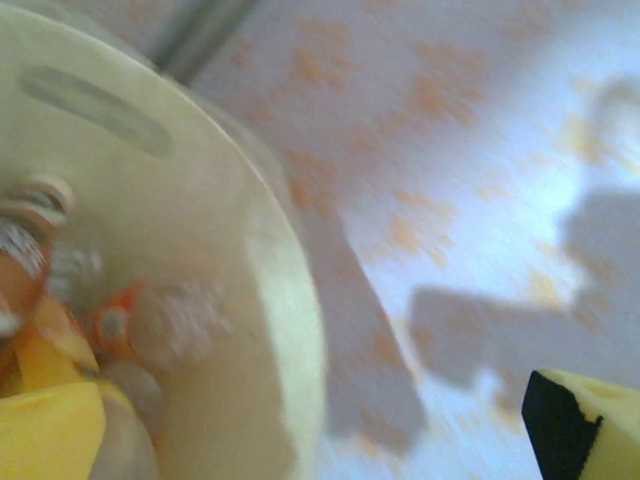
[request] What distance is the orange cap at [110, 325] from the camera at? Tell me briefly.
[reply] The orange cap at [110, 325] sits about 10.7 in away.
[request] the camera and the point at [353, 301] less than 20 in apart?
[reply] Yes.
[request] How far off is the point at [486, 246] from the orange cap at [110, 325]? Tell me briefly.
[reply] approx 9.8 in
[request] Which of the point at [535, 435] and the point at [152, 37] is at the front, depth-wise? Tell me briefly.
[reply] The point at [535, 435] is the nearer one.
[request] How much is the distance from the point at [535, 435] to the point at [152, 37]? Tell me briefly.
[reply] That's roughly 14.0 in.
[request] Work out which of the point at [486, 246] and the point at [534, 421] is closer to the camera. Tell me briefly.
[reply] The point at [534, 421] is nearer.
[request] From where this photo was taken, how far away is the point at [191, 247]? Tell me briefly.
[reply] It's roughly 11.8 in from the lens.
